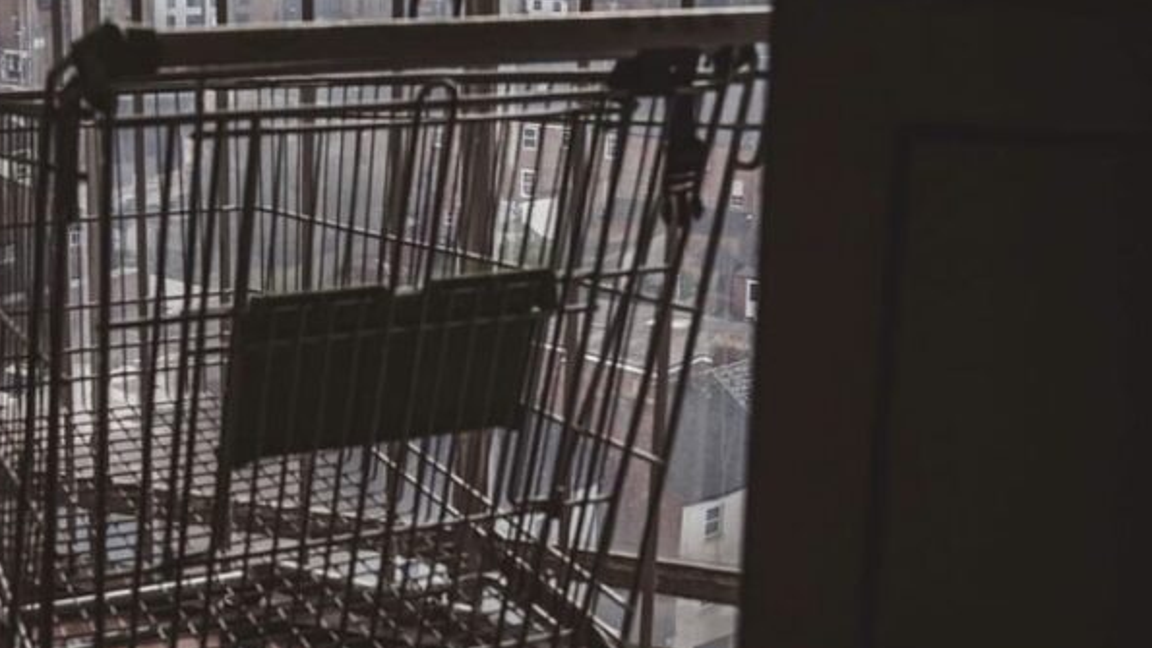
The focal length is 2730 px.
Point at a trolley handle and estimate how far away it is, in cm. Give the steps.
Position in the image: (395, 43)
Opposite edges: (57, 74), (769, 20)
Apparent size = sqrt((769 - 57)**2 + (74 - 20)**2) = 714 px
Physical size ~ 61.0 cm
Depth = focal length * physical size / apparent size = 2730 * 61.0 / 714 = 233.2 cm
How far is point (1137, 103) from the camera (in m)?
2.073
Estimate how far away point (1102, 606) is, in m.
2.148
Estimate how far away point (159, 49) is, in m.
2.297
